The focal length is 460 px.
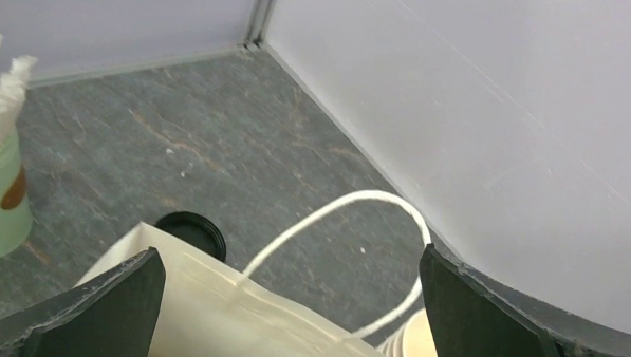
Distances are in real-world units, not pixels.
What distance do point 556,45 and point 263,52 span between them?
541 millimetres

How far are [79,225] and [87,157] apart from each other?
11.4 cm

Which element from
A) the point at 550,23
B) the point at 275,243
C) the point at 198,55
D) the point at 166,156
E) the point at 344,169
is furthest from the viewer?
the point at 198,55

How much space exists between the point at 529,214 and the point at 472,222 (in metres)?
0.091

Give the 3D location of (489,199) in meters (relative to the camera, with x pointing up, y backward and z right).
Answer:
(-0.033, -0.715, 0.268)

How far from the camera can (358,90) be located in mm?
843

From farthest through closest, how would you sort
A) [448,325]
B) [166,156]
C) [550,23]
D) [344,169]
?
1. [344,169]
2. [166,156]
3. [550,23]
4. [448,325]

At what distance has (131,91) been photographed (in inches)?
28.88

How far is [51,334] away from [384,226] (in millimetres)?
680

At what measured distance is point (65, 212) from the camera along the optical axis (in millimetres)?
551

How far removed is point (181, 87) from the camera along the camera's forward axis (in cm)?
78.2

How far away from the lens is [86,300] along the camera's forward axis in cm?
9.5

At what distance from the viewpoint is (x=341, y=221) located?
2.331 feet

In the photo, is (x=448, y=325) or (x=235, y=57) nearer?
(x=448, y=325)

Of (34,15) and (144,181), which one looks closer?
(144,181)

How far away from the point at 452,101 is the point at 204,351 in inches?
21.40

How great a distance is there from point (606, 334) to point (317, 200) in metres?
0.642

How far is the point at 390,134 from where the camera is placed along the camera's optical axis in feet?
2.678

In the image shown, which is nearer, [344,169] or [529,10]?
[529,10]

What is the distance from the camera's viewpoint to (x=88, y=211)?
1.851ft

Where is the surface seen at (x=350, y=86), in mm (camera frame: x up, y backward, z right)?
(168, -853, 63)

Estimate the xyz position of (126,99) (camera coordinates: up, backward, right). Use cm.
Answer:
(12.4, -71.5, -29.9)

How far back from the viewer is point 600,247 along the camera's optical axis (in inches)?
24.44
